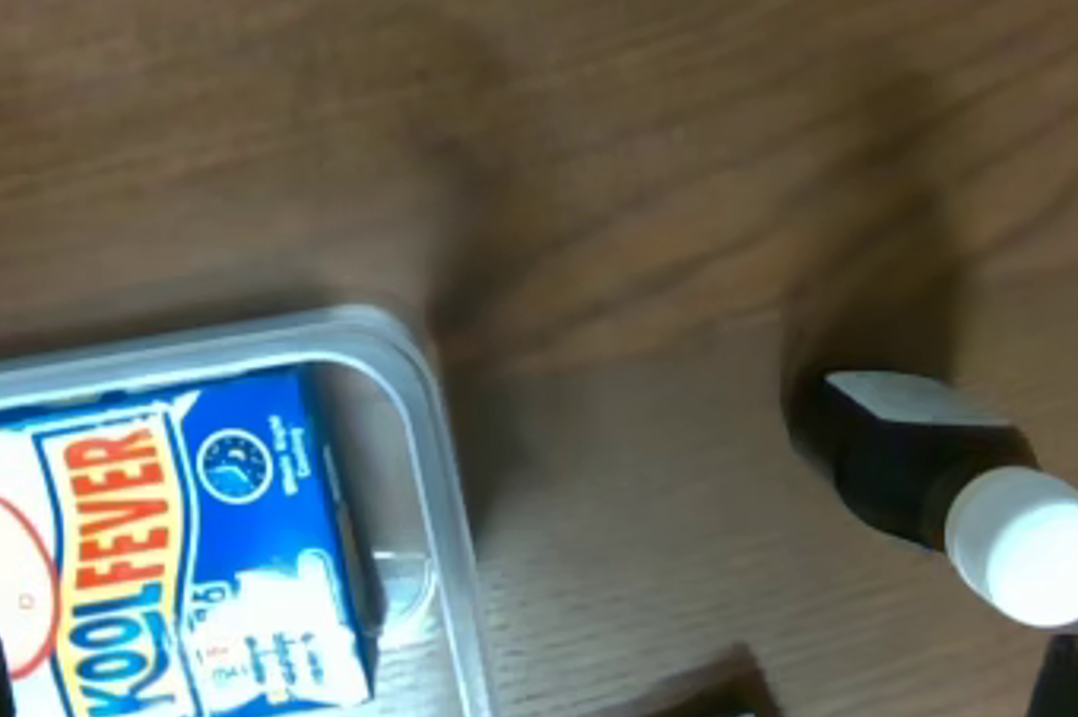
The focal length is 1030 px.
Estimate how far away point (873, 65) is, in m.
0.306
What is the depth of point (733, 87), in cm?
30.6
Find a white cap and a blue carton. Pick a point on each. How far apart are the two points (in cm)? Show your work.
White cap: pixel (1028, 540), depth ≈ 21.7 cm
Blue carton: pixel (115, 525), depth ≈ 29.4 cm
Gap in the image plane ≈ 22.3 cm
Depth gap = 29.4 − 21.7 = 7.7 cm
Distance = √(gap in the image plane² + depth gap²) = √(22.3² + 7.7²) = 23.6 cm
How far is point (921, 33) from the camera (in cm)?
30.4
